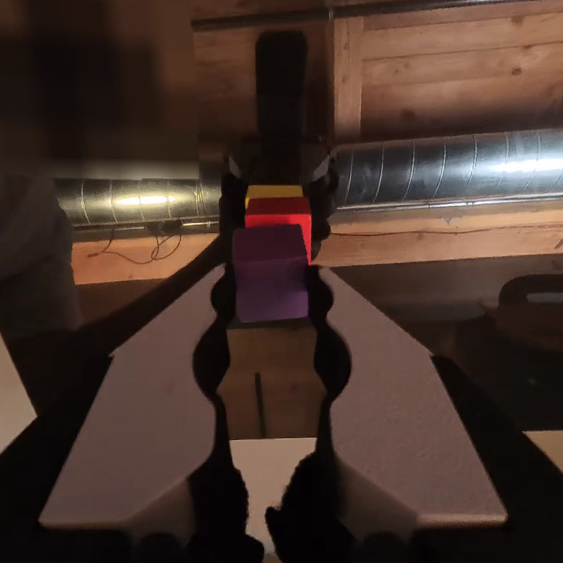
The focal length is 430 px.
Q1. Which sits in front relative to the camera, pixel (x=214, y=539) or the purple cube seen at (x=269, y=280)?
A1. The purple cube seen at (x=269, y=280)

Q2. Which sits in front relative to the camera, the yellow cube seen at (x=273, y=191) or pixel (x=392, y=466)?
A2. Pixel (x=392, y=466)

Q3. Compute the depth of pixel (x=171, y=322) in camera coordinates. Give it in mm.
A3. Around 105 mm

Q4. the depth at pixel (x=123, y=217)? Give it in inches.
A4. Around 8.6 in

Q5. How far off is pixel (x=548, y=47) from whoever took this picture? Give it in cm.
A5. Around 18.8 cm

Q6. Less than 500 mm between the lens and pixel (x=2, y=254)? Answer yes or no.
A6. Yes

